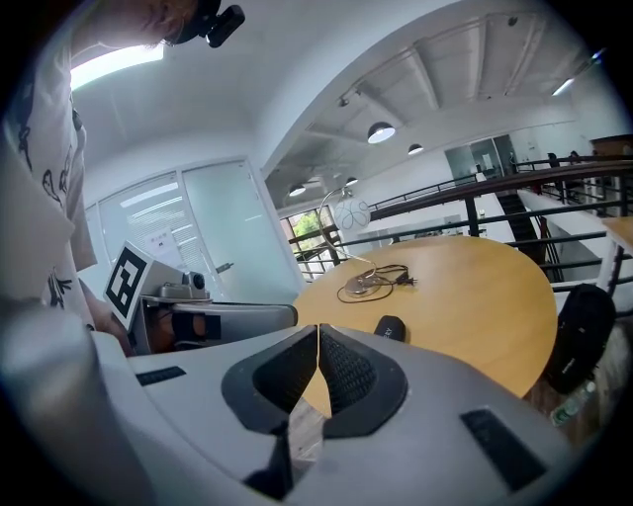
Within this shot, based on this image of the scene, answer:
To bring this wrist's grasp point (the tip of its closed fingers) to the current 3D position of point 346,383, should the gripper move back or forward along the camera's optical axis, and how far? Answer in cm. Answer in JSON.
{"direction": "back", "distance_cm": 3.8}

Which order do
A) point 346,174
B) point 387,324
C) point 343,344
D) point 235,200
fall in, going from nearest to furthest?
point 343,344 → point 387,324 → point 235,200 → point 346,174

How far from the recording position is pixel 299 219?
581.6 centimetres

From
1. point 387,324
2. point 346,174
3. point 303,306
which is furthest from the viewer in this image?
point 346,174

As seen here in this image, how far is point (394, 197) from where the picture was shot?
5.581m

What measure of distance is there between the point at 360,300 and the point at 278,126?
82.28 inches

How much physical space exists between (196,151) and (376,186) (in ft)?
20.728

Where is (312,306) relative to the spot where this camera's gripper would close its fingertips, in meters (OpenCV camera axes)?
(-0.019, 0.182, 0.509)

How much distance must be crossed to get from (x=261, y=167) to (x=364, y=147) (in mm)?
4701

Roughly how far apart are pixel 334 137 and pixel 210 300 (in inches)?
212.89

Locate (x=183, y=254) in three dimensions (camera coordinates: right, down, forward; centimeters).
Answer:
(-152.1, 3.0, 135.2)

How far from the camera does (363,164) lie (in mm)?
5562

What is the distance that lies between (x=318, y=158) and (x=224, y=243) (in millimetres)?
4866

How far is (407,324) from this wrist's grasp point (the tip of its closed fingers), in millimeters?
359

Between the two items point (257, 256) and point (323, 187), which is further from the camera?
point (323, 187)

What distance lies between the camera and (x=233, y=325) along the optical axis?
0.100 m

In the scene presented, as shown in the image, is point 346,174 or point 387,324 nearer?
point 387,324

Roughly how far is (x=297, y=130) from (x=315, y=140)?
3276mm

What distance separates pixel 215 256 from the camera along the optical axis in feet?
5.230

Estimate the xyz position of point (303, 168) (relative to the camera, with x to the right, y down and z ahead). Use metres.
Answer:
(-0.552, -3.054, 5.044)

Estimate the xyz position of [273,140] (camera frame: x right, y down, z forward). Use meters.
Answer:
(-0.584, -1.451, 1.648)

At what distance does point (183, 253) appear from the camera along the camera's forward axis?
135.3cm

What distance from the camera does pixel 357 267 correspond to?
32.69 inches

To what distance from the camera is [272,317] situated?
4.56 inches

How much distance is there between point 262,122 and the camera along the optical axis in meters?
1.694

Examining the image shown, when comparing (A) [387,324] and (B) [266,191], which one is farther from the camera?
(B) [266,191]

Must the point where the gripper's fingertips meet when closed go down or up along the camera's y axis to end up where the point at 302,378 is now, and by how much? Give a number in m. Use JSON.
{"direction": "down", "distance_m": 0.032}
